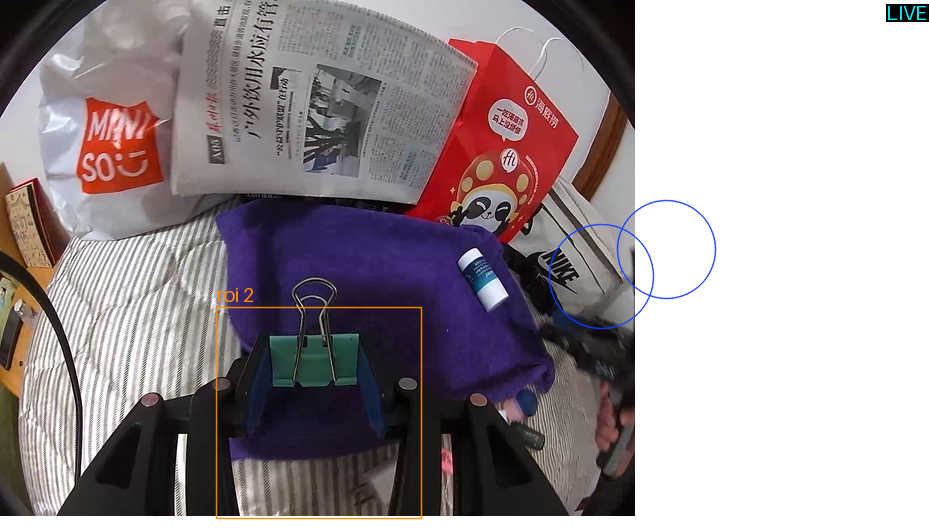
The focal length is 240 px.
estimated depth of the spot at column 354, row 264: 24.1cm.
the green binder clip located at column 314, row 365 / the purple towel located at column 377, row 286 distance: 13.9cm.
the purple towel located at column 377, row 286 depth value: 23.1cm.
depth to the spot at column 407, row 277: 24.7cm.
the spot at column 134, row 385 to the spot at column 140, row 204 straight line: 15.2cm.
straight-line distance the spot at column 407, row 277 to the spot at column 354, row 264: 6.1cm.
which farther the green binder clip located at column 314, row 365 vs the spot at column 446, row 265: The spot at column 446, row 265.
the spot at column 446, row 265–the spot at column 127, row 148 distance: 34.5cm.
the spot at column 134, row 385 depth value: 13.4cm.
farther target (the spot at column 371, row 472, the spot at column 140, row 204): The spot at column 140, row 204.
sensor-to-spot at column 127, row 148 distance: 11.7cm.
